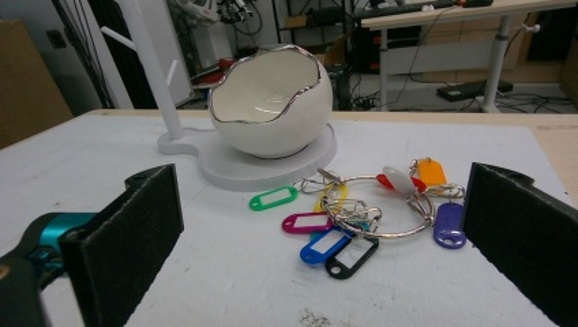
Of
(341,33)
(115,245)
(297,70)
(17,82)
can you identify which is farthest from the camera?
(341,33)

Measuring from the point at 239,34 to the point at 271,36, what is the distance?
34.2cm

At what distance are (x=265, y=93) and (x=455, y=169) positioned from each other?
8.95 inches

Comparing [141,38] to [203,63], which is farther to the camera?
[203,63]

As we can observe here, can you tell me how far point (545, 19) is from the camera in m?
1.91

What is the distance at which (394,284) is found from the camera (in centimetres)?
19.1

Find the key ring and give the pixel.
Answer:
[375,207]

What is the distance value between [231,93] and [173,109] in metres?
0.11

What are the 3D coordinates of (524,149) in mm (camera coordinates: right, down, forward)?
(239, -14, 299)

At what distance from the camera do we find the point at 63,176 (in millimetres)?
399

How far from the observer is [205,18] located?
256.7 cm

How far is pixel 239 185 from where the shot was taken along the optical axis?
304 millimetres

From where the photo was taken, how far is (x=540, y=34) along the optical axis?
1954 millimetres

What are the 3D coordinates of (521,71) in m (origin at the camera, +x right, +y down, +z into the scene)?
(1.649, -0.649, 2.084)

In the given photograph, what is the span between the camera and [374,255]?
0.21m

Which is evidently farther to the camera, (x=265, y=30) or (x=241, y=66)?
(x=265, y=30)

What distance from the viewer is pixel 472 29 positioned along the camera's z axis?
6.337ft

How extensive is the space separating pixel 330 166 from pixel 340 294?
15.4 cm
